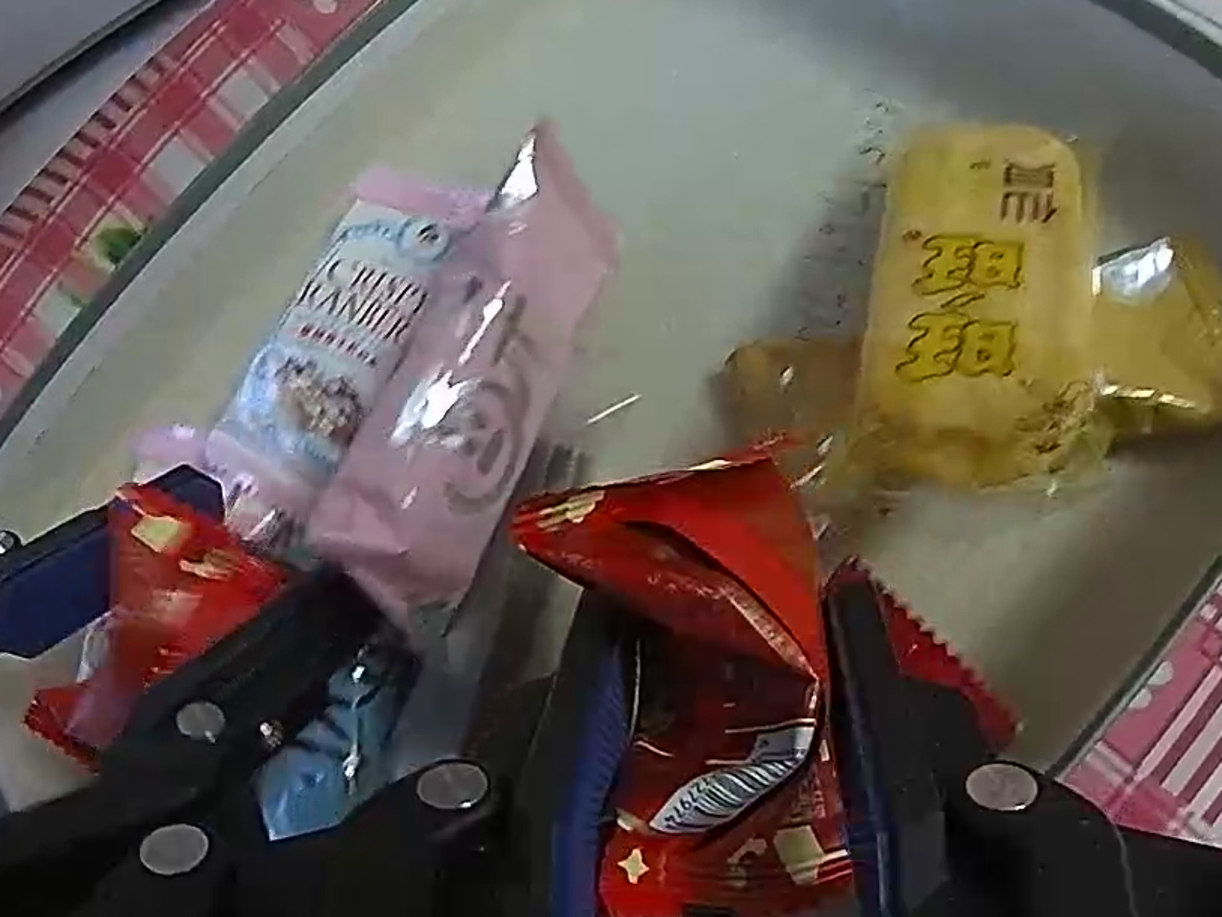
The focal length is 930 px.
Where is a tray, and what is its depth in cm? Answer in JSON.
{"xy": [723, 6], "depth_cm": 21.7}
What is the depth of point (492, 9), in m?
0.22
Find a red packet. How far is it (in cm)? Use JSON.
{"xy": [190, 582], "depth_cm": 13.4}
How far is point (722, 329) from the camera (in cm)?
18.3
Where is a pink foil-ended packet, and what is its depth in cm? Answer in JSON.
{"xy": [415, 501], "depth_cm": 14.6}
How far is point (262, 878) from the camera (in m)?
0.07
